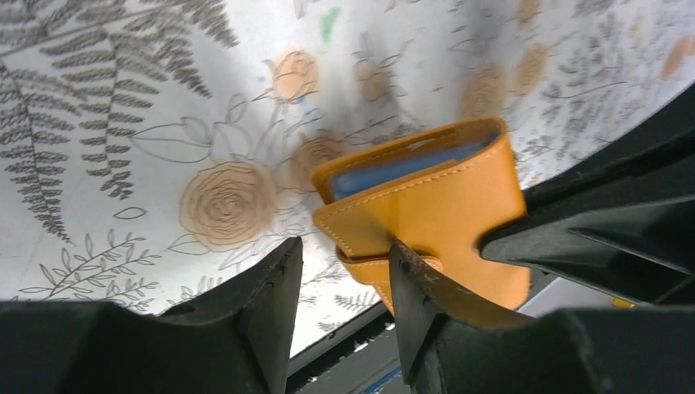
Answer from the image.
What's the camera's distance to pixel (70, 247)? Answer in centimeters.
Depth: 11.8 cm.
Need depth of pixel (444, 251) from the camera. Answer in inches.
5.8 in or so.
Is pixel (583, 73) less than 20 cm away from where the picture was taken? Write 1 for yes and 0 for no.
0
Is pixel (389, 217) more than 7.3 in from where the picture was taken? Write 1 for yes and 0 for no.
0
